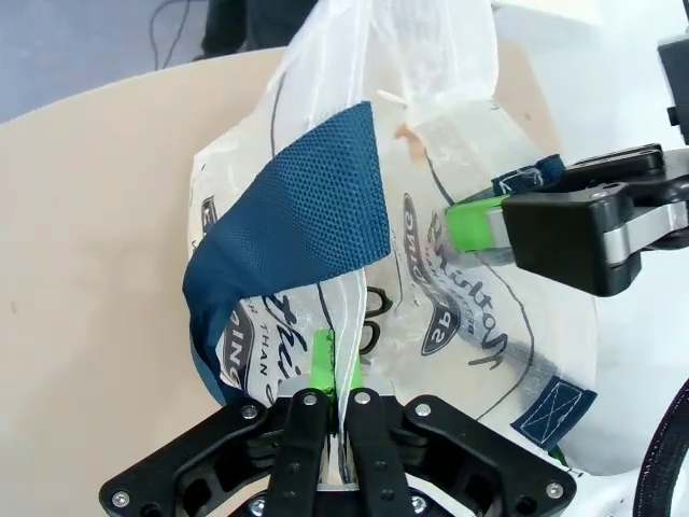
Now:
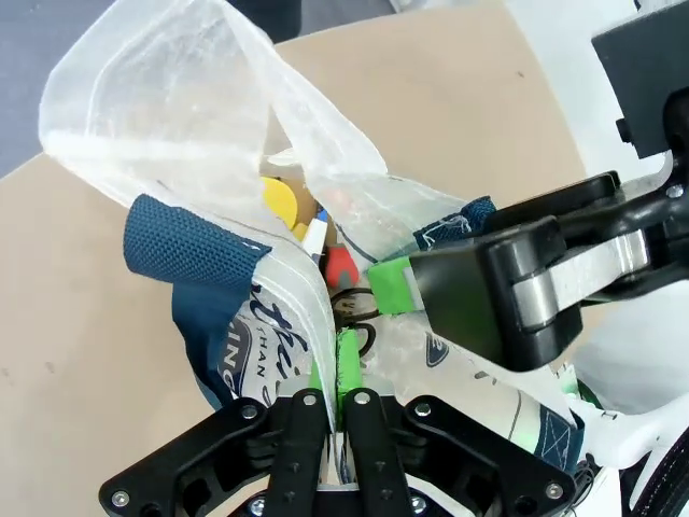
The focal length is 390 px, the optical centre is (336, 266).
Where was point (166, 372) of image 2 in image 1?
[118, 344]
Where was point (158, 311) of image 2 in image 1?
[122, 283]
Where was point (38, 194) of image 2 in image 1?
[36, 148]
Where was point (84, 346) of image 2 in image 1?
[45, 301]
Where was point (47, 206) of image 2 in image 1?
[42, 161]
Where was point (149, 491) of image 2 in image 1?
on the gripper
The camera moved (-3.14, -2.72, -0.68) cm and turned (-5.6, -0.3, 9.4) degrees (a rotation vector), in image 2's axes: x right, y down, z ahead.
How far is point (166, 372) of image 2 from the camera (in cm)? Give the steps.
Match in image 1: (118, 344)
Lens distortion: too large to triangulate
Depth by eye ≈ 35.2 cm
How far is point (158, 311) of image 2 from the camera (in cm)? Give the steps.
Match in image 1: (122, 283)
Lens distortion: too large to triangulate
Depth by eye ≈ 35.3 cm
